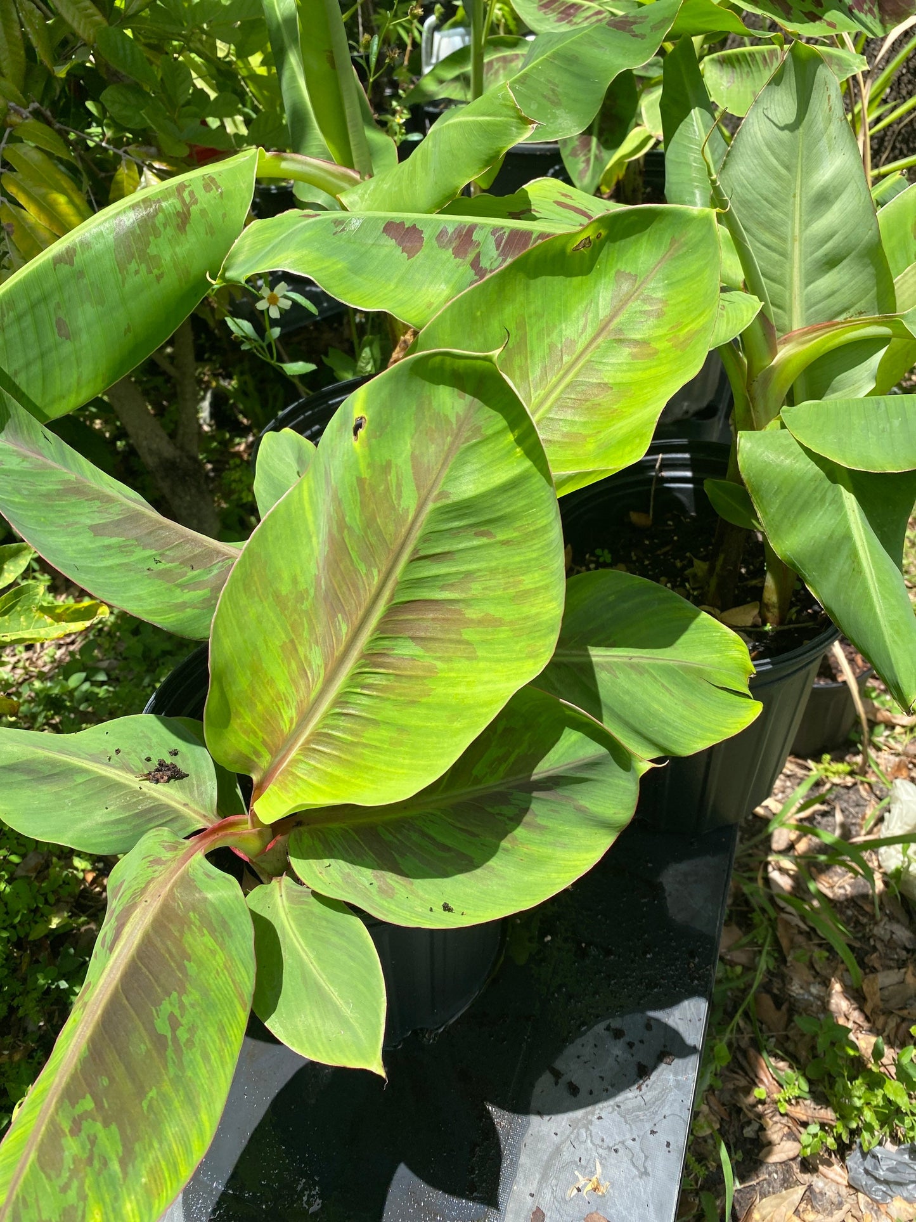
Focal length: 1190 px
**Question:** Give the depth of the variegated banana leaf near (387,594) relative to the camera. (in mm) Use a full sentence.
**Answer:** The camera is separated from the variegated banana leaf near (387,594) by 623 mm.

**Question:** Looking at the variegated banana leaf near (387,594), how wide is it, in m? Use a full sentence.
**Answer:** Side to side, the width of the variegated banana leaf near (387,594) is about 0.162 m.

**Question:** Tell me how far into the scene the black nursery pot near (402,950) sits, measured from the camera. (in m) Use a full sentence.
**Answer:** The black nursery pot near (402,950) appears at a camera distance of 0.789 m.

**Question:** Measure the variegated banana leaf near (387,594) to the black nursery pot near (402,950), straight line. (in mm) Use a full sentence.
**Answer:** The vector from the variegated banana leaf near (387,594) to the black nursery pot near (402,950) has a length of 286 mm.

